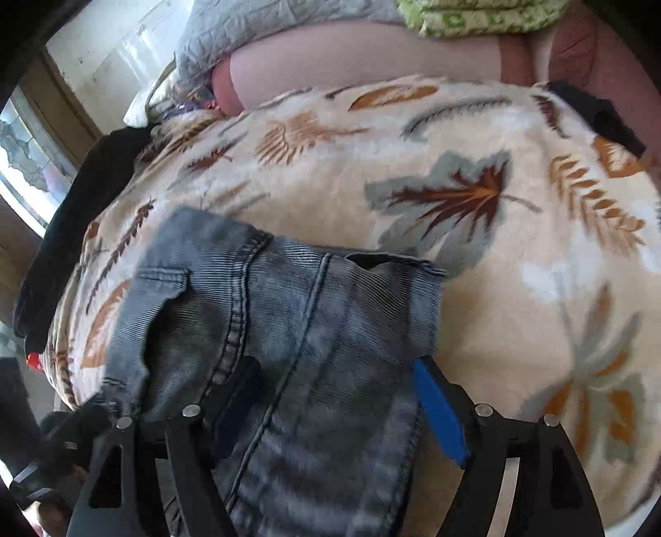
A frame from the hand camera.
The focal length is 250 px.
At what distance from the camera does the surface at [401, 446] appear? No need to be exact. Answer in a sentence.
Its depth is about 10cm.
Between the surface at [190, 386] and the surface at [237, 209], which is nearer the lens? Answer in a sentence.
The surface at [190, 386] is in front.
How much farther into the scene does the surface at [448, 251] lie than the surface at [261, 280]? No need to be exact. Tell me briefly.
Approximately 3cm.
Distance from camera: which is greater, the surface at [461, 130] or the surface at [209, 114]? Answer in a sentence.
The surface at [209, 114] lies farther out.
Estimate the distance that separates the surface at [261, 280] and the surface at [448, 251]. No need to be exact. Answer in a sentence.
My estimate is 12cm.
